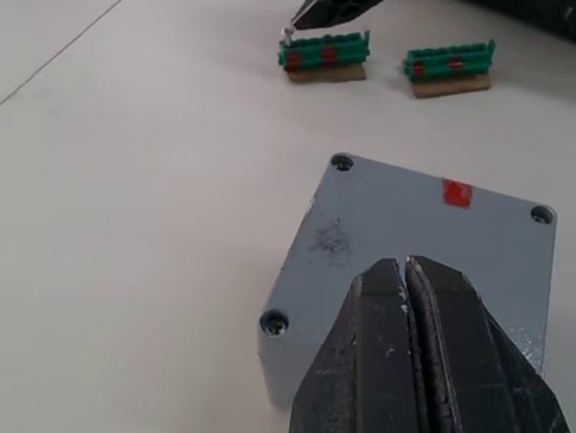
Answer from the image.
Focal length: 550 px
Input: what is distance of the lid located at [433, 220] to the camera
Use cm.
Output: It's about 16.2 cm away.
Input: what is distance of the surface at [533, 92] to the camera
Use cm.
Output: It's about 27.6 cm away.
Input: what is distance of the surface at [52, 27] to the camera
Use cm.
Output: It's about 31.4 cm away.
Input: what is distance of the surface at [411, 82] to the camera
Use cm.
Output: It's about 27.9 cm away.
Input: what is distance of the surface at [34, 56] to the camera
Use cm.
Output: It's about 29.9 cm away.
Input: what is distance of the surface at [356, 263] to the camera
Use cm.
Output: It's about 15.4 cm away.
